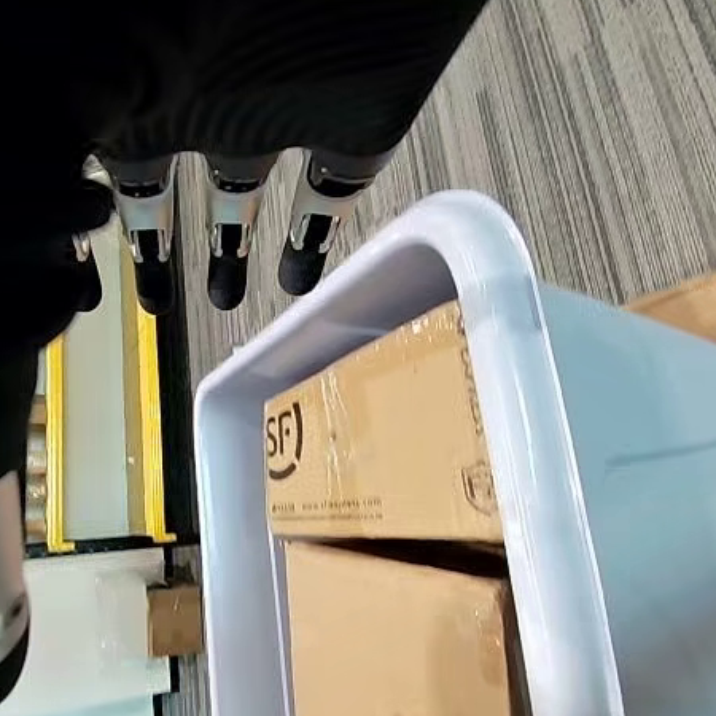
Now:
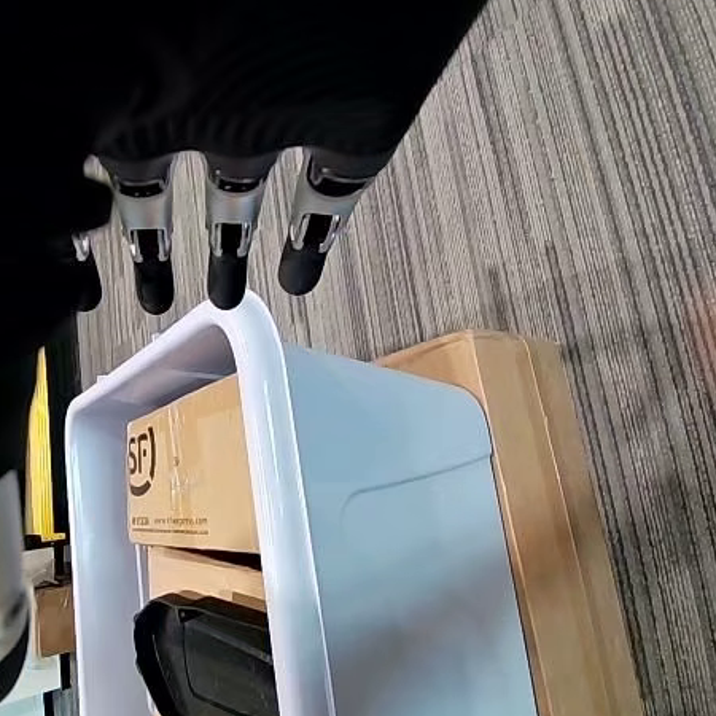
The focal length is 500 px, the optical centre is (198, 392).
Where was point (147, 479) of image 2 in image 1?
[291, 461]
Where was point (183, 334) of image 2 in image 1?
[363, 268]
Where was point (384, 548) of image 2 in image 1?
[660, 542]
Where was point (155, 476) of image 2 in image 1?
[302, 456]
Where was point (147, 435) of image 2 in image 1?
[290, 411]
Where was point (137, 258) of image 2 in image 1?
on the gripper
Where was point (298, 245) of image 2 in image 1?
on the gripper
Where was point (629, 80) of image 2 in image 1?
out of view
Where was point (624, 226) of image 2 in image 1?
out of view
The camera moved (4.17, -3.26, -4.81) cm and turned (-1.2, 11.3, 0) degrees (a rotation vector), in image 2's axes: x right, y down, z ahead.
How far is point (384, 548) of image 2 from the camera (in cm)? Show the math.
In image 1: (660, 542)
Lens distortion: small
Without the rotation = (660, 542) rotated by (1.2, -11.3, 0) degrees = (502, 511)
Disparity in x = 502 - 384 = 118 px
Pixels from centre = 502 - 198 = 304 px
Depth = (focal length * move right - pixels from centre * move ahead) / disparity = (500 * 4.17 - 304 * (-4.81)) / 118 = (2085 - (-1462.24)) / 118 = 3547.24 / 118 = 30.1 cm
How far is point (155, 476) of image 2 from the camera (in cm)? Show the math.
In image 1: (302, 456)
Lens distortion: small
Without the rotation = (302, 456) rotated by (1.2, -11.3, 0) degrees = (202, 444)
Disparity in x = 202 - 155 = 47 px
Pixels from centre = 202 - 198 = 4 px
Depth = (focal length * move right - pixels from centre * move ahead) / disparity = (500 * 4.17 - 4 * (-4.81)) / 47 = (2085 - (-19.24)) / 47 = 2104.24 / 47 = 44.8 cm
